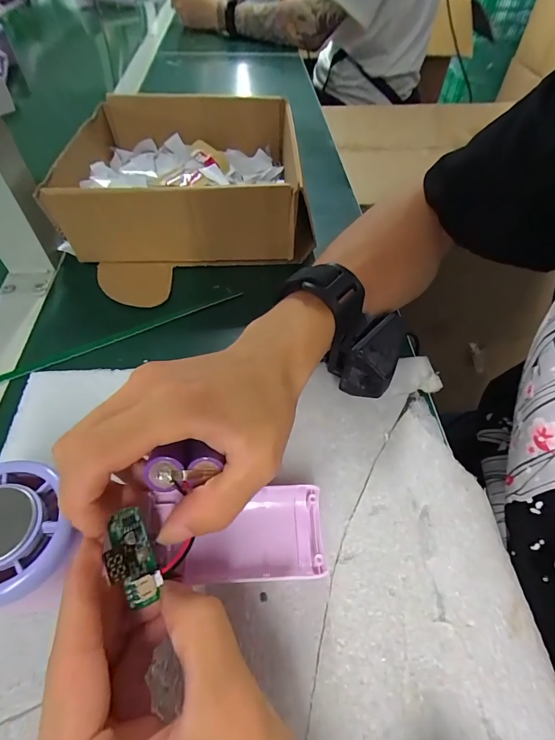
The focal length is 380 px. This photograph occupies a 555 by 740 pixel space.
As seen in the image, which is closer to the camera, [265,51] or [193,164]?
[193,164]

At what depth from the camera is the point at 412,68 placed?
3.239ft

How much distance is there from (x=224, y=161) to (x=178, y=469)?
1.197 ft

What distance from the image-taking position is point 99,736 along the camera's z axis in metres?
0.10

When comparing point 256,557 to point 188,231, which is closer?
point 256,557

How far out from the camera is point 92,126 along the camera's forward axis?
39.4 centimetres

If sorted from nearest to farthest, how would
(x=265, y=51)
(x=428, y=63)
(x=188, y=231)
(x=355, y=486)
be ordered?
(x=355, y=486) < (x=188, y=231) < (x=265, y=51) < (x=428, y=63)

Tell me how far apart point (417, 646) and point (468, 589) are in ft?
0.12

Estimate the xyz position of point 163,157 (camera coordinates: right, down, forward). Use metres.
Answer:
(-0.128, -0.238, 0.421)

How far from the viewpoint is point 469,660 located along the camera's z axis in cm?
17.0

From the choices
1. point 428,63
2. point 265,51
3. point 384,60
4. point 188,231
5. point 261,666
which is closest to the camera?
point 261,666

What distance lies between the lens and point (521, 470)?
214mm

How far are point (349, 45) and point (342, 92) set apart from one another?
9.5 centimetres

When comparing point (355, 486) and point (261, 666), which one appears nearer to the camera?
point (261, 666)

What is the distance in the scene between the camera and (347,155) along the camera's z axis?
26.08 inches

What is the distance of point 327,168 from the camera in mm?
463

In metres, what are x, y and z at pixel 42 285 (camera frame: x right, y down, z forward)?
(-0.207, -0.074, 0.331)

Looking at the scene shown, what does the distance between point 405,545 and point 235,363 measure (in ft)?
0.43

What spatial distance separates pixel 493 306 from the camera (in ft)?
2.60

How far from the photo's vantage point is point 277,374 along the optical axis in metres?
0.20

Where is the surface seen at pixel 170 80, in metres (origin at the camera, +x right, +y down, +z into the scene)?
(-0.228, -0.613, 0.797)

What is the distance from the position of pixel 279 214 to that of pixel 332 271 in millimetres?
104

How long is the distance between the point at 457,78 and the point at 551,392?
2.81 meters
